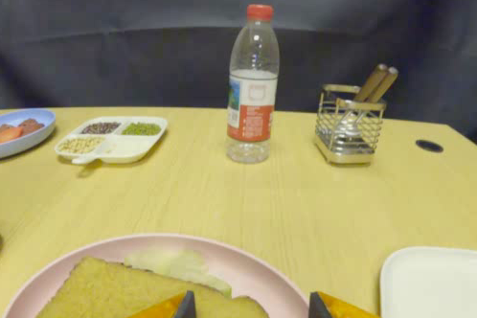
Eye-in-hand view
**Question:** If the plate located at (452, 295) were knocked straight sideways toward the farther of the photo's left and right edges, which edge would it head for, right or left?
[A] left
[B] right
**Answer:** A

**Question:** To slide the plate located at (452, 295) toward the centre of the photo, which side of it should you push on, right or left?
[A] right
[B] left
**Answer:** A

